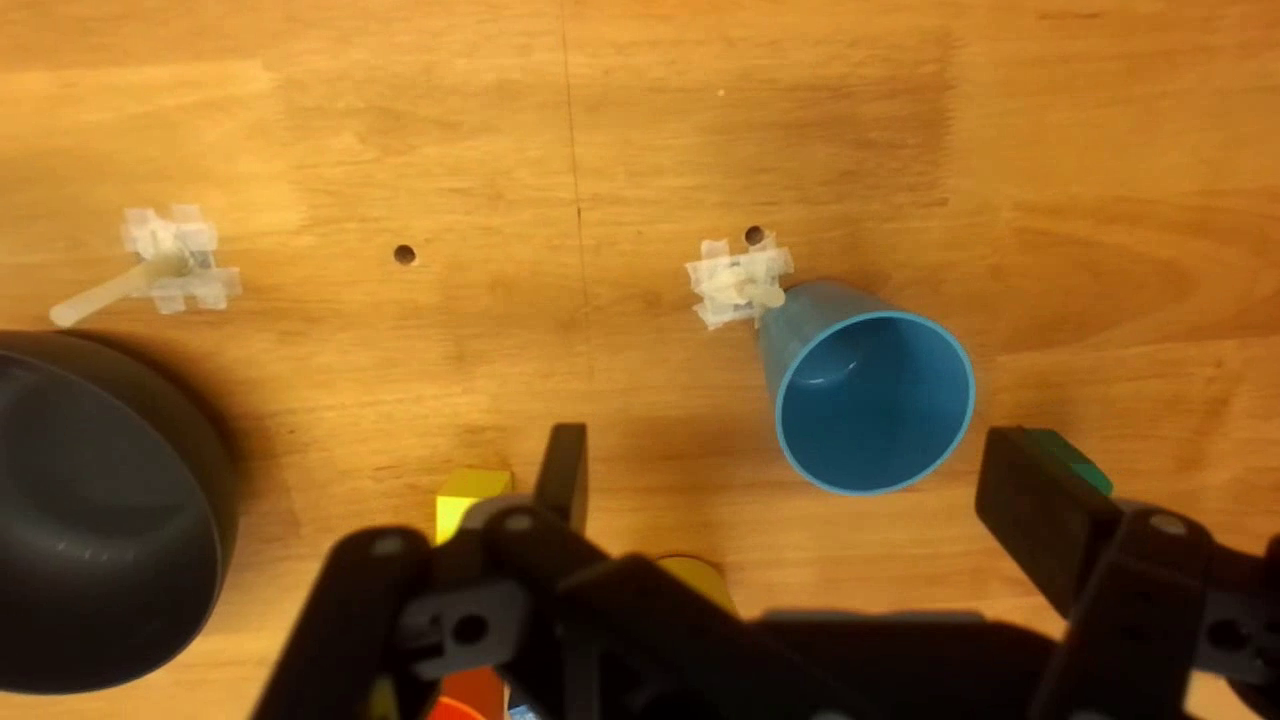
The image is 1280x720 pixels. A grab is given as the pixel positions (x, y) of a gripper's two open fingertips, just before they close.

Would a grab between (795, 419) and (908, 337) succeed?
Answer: No

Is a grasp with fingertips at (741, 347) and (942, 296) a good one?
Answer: Yes

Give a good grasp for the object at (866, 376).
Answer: [[763, 445], [943, 309]]

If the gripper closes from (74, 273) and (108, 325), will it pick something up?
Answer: Yes

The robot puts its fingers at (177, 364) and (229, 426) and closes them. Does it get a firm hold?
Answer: No

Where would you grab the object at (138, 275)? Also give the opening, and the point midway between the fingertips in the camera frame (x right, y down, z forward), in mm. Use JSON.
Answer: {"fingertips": [[71, 262], [127, 334]], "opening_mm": 30, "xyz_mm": [-195, -23, 264]}

